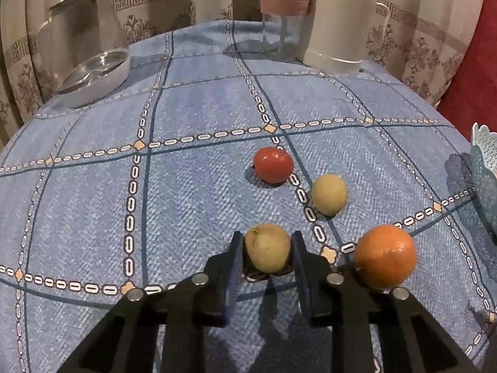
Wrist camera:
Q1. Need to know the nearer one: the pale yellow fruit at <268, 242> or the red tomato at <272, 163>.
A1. pale yellow fruit

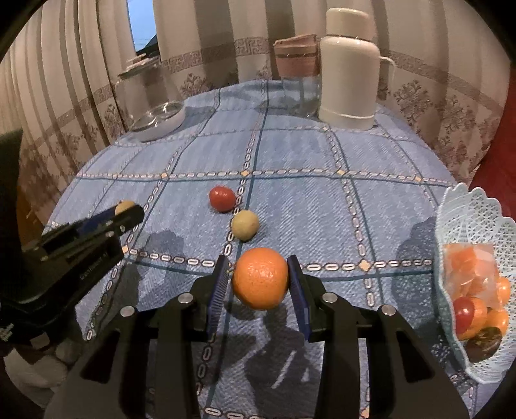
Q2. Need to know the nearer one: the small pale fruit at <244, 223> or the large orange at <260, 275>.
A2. large orange

